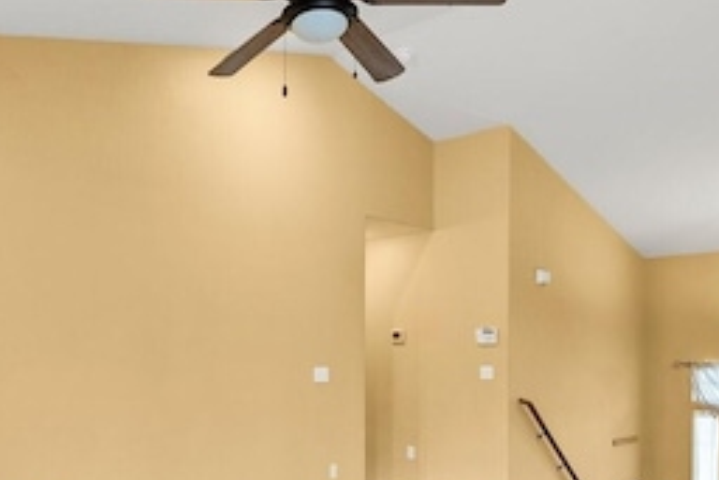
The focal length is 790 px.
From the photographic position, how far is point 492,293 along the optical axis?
6.42 meters

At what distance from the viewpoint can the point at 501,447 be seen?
6205 millimetres

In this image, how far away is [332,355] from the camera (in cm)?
561

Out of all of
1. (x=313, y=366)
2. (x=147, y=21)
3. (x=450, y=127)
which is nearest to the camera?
(x=147, y=21)

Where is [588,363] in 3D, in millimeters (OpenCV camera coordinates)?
(2065, 1180, 7589)

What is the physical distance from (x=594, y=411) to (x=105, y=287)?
5074 mm

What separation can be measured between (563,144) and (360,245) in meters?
1.92

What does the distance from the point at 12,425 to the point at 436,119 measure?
4088mm

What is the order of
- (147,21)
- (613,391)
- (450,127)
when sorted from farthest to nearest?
1. (613,391)
2. (450,127)
3. (147,21)

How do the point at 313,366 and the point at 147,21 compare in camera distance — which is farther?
the point at 313,366

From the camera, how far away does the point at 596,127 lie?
643cm

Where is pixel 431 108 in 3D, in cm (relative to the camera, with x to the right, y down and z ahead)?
(50, -97, 644)

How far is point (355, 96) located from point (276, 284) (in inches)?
65.5

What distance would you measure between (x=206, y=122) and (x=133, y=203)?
2.60 ft

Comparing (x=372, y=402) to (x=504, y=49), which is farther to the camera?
(x=372, y=402)

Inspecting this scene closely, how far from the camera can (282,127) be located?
5.51 meters

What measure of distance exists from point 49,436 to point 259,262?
1.82 m

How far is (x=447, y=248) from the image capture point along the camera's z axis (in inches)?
265

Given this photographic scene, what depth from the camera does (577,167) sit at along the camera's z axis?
23.2 feet

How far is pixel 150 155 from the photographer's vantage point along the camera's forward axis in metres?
4.67

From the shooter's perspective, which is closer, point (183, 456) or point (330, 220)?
point (183, 456)

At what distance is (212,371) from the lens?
15.8 feet

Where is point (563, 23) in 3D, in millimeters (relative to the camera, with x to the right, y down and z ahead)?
(1182, -1263, 5251)
